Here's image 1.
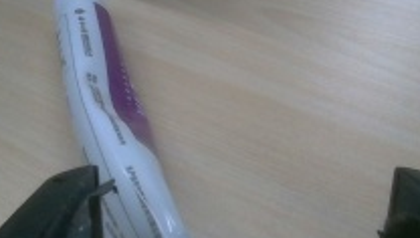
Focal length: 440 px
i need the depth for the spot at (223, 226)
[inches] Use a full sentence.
The camera is separated from the spot at (223, 226) by 6.4 inches.
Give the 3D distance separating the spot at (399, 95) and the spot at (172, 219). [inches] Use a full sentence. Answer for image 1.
Measured in 3D, the distance from the spot at (399, 95) to the spot at (172, 219) is 5.3 inches.
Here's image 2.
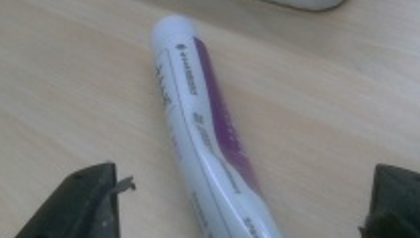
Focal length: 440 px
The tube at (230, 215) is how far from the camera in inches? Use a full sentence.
Judging by eye, the tube at (230, 215) is 5.3 inches from the camera.
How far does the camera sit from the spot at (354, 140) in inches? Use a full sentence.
In camera coordinates, the spot at (354, 140) has a depth of 7.9 inches.
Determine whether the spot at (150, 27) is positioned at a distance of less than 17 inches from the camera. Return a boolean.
true
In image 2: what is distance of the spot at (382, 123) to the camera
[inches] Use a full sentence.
Judging by eye, the spot at (382, 123) is 8.1 inches from the camera.
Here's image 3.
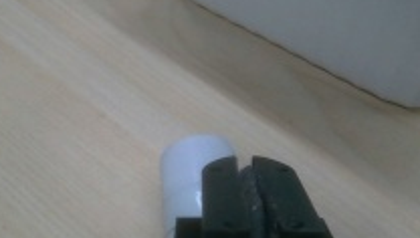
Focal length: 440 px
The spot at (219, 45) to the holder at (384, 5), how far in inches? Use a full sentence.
The distance of the spot at (219, 45) from the holder at (384, 5) is about 3.0 inches.
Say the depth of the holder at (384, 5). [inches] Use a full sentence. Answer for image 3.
The z-distance from the camera to the holder at (384, 5) is 6.1 inches.
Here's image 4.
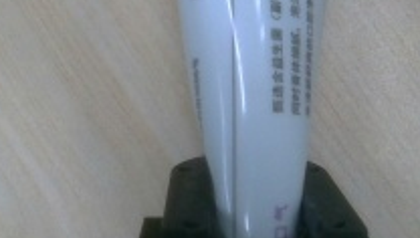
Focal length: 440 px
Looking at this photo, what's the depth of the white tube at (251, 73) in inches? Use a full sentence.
The camera depth at the white tube at (251, 73) is 3.0 inches.
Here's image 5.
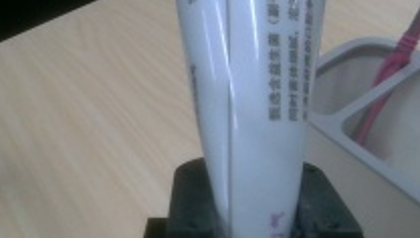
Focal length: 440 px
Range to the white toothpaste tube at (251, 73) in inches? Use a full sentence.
The depth of the white toothpaste tube at (251, 73) is 3.1 inches.
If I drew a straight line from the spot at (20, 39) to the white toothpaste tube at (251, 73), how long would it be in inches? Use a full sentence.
Measured in 3D, the distance from the spot at (20, 39) to the white toothpaste tube at (251, 73) is 18.4 inches.
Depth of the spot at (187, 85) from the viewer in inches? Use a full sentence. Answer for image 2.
The distance from the camera to the spot at (187, 85) is 7.4 inches.
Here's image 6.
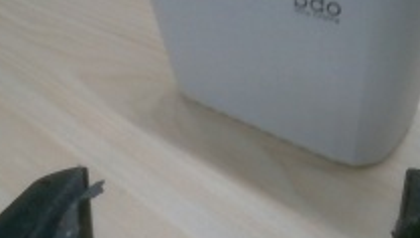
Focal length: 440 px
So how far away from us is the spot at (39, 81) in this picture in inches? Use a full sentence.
From the viewpoint of this photo, the spot at (39, 81) is 13.0 inches away.
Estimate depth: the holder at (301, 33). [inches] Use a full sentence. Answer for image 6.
Relative to the camera, the holder at (301, 33) sits at a depth of 7.4 inches.
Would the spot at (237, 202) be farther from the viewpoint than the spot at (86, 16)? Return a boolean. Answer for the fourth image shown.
false
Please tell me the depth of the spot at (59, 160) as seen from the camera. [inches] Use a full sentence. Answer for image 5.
The z-distance from the camera to the spot at (59, 160) is 14.0 inches.
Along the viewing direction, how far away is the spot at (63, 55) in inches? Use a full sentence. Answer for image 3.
The spot at (63, 55) sits 8.1 inches from the camera.
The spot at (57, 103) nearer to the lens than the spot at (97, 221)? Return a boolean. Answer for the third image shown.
false
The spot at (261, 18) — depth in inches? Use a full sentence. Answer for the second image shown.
The distance between the lens and the spot at (261, 18) is 10.9 inches.
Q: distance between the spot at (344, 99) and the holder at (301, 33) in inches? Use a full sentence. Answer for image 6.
The spot at (344, 99) and the holder at (301, 33) are 1.4 inches apart.
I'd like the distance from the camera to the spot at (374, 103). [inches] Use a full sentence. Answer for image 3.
The camera depth at the spot at (374, 103) is 7.3 inches.
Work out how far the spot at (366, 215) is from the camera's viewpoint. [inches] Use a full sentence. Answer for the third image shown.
Looking through the camera, the spot at (366, 215) is about 6.2 inches away.
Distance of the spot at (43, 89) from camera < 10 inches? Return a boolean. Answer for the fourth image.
true
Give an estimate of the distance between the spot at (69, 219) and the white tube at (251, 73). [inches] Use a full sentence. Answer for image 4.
The distance separating the spot at (69, 219) and the white tube at (251, 73) is roughly 2.8 inches.
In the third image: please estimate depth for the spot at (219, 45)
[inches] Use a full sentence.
The depth of the spot at (219, 45) is 8.1 inches.
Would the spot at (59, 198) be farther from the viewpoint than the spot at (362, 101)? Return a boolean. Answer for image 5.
true
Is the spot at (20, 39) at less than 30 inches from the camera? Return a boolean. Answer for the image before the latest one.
true
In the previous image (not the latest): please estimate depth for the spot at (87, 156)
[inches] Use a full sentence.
Relative to the camera, the spot at (87, 156) sits at a depth of 14.1 inches.
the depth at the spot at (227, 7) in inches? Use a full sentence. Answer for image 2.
The range from the camera to the spot at (227, 7) is 11.4 inches.
